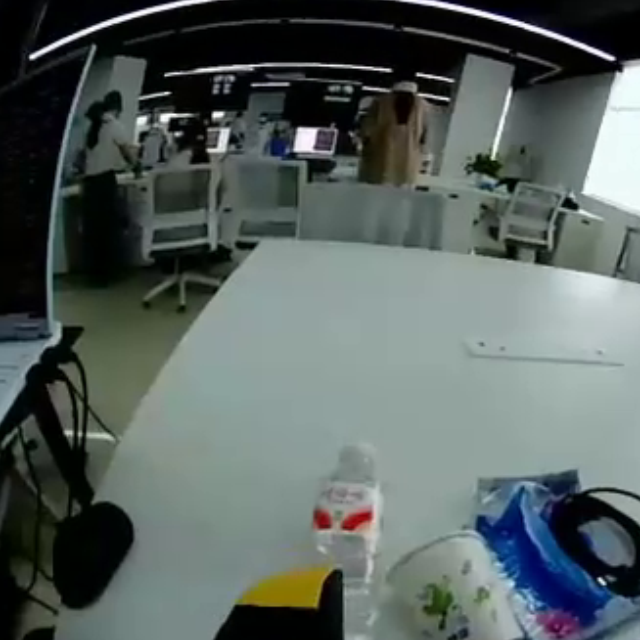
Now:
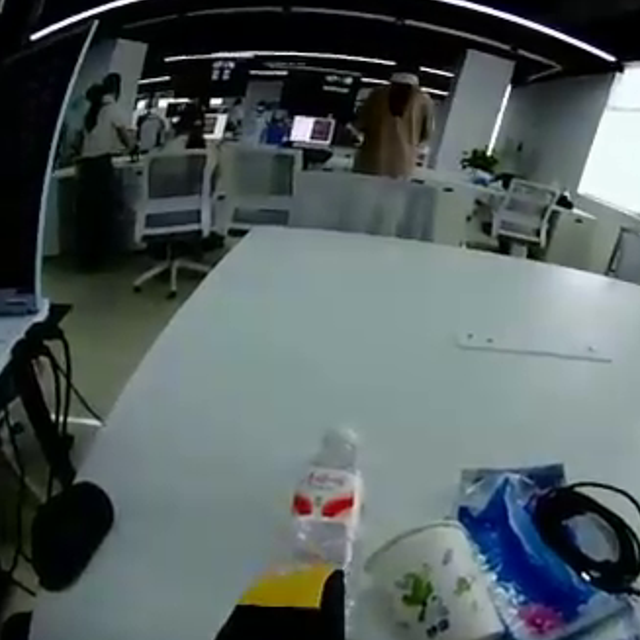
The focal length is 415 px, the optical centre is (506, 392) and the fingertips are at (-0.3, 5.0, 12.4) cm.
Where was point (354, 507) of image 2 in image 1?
[373, 520]
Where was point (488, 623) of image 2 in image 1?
[507, 630]
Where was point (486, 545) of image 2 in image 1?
[503, 552]
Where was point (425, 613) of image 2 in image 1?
[446, 622]
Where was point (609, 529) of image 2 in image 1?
[625, 534]
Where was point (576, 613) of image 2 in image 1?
[593, 618]
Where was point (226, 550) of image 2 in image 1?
[246, 566]
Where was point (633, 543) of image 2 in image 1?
out of view
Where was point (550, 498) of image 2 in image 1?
[566, 504]
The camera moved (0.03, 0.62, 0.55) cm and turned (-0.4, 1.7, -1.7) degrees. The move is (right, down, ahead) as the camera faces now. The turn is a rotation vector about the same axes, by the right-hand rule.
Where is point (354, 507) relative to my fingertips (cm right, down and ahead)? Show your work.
In image 1: (373, 520)
Lens distortion: too large to triangulate
Estimated depth ≈ 25.9 cm
Right of the camera ≈ -10.2 cm
Down from the camera ≈ 7.7 cm
Offset = (right, down, depth) - fingertips = (-10.2, 7.7, 25.9) - (-0.3, 5.0, 12.4) = (-9.9, 2.7, 13.5) cm
Between the fingers? no
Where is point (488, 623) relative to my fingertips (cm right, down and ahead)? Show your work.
In image 1: (507, 630)
Lens distortion: too large to triangulate
Estimated depth ≈ 21.7 cm
Right of the camera ≈ -1.1 cm
Down from the camera ≈ 13.6 cm
Offset = (right, down, depth) - fingertips = (-1.1, 13.6, 21.7) - (-0.3, 5.0, 12.4) = (-0.8, 8.6, 9.3) cm
Between the fingers? no
